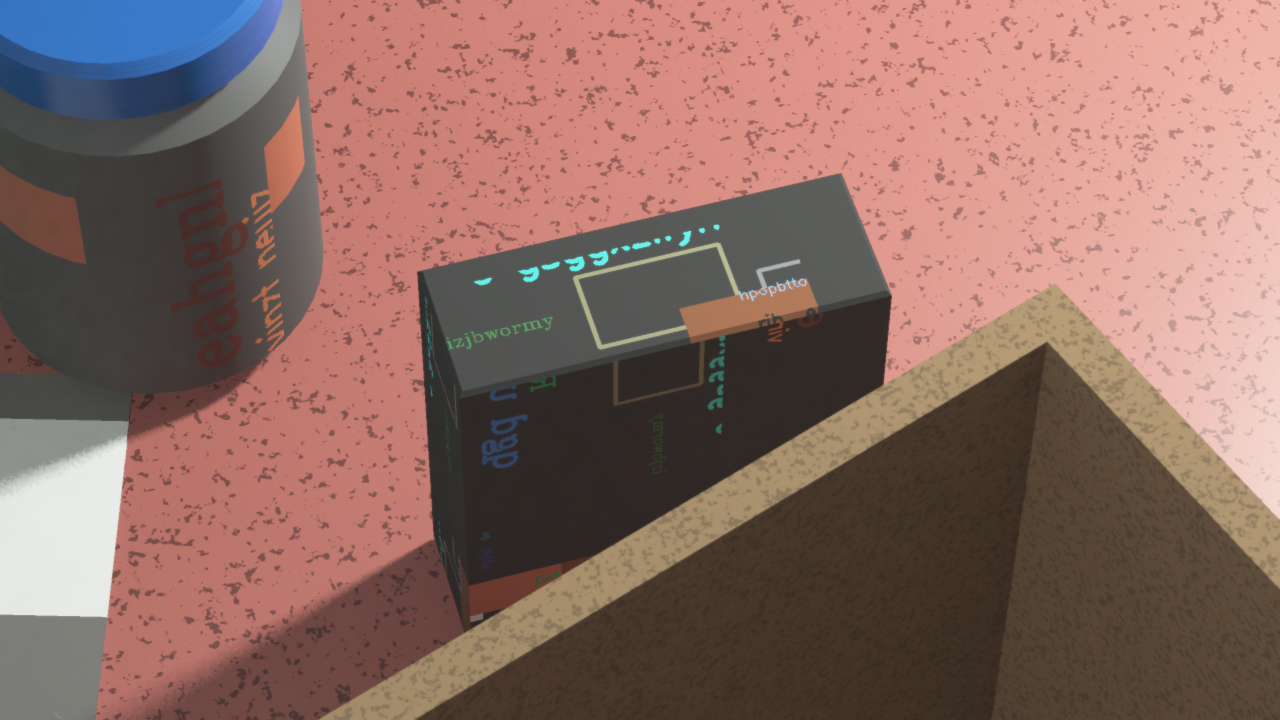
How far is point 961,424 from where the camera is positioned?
0.537m

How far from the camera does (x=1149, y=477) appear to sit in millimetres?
529

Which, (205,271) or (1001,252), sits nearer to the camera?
(205,271)

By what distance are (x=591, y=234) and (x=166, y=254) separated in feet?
0.286

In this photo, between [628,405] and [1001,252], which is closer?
[628,405]

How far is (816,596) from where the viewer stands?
547 mm

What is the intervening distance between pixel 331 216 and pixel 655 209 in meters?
0.064

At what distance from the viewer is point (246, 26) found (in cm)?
72.6

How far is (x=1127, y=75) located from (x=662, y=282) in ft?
0.562

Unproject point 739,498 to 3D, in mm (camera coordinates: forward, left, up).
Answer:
(521, -12, -17)

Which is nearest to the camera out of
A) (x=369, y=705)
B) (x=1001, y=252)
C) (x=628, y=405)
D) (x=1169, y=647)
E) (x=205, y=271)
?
(x=369, y=705)

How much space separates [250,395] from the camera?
79.9 centimetres

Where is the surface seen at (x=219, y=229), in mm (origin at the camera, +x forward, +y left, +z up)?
(756, 76, 24)

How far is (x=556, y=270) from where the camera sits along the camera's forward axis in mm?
711

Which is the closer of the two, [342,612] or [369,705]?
[369,705]

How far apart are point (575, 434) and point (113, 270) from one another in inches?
3.91

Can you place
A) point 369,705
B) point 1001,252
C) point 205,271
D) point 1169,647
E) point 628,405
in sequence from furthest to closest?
point 1001,252
point 205,271
point 628,405
point 1169,647
point 369,705

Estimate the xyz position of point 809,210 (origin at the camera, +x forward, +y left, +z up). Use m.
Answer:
(0.719, -0.029, 0.026)

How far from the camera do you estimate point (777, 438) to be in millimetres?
735

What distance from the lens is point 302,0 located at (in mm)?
856

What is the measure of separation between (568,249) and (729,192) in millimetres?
119

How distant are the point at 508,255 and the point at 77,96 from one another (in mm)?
80

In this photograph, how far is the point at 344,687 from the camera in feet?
2.498
